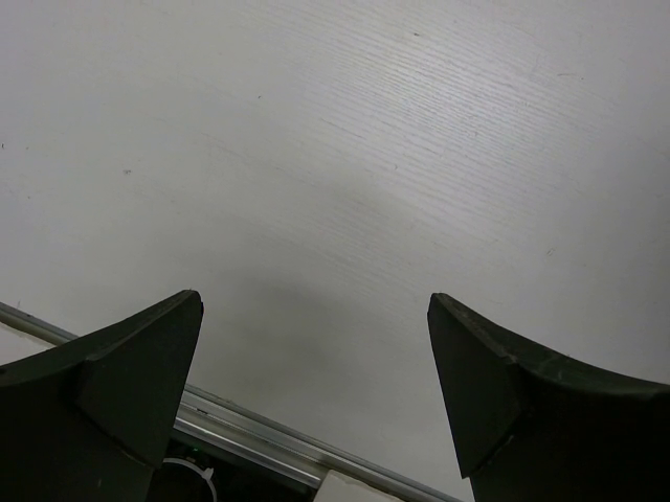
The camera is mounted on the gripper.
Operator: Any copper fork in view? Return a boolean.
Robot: false
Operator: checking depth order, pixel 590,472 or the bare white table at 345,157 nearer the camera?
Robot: pixel 590,472
